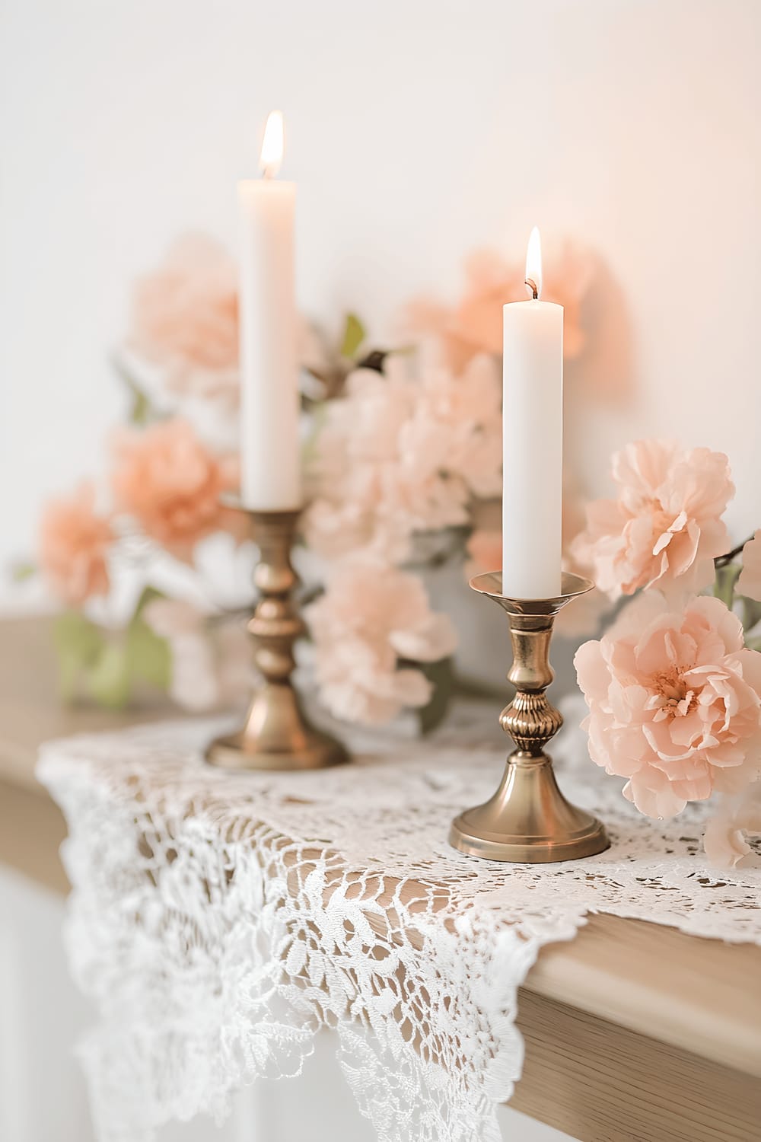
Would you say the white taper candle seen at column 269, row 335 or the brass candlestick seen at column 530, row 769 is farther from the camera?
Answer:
the white taper candle
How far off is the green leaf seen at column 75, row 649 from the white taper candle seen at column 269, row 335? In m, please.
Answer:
approximately 0.213 m
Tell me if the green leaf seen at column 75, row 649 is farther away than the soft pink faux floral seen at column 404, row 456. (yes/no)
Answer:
yes
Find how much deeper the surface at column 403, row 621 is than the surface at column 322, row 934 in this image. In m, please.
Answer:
approximately 0.126 m
